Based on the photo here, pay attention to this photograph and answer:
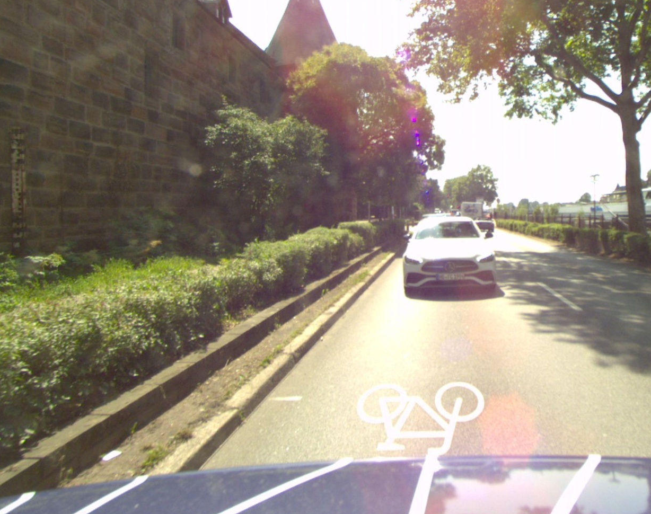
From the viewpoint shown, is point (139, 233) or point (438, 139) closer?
point (139, 233)

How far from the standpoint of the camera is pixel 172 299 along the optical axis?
18.3ft

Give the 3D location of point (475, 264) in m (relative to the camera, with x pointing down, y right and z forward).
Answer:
(0.17, 3.02, 9.18)

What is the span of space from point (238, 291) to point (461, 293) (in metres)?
4.83

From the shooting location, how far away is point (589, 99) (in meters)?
18.7

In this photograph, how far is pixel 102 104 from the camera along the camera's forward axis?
45.4 feet

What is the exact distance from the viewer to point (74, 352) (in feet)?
11.7

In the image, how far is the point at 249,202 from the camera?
1926 cm

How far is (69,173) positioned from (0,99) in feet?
7.35

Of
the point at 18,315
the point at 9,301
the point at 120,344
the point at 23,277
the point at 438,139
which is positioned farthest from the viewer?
the point at 438,139

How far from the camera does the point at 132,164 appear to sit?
15.1 m

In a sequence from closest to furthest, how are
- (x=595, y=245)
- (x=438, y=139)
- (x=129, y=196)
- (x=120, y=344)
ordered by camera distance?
(x=120, y=344) < (x=129, y=196) < (x=595, y=245) < (x=438, y=139)

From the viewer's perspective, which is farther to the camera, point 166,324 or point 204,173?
point 204,173

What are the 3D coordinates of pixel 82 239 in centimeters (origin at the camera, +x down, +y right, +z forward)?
(-51, -566, 1345)

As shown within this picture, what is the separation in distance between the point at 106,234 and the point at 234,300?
28.2 ft

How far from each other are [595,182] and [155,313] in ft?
95.0

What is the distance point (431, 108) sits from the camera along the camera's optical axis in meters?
24.6

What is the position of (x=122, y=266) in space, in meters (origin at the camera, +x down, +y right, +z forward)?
(0.15, -4.29, 12.14)

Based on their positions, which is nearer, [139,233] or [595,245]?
[139,233]

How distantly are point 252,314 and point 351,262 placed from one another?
21.1 ft

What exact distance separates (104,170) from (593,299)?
12.3m

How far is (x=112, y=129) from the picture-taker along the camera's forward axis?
558 inches

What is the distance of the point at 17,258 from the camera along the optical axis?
11483 millimetres
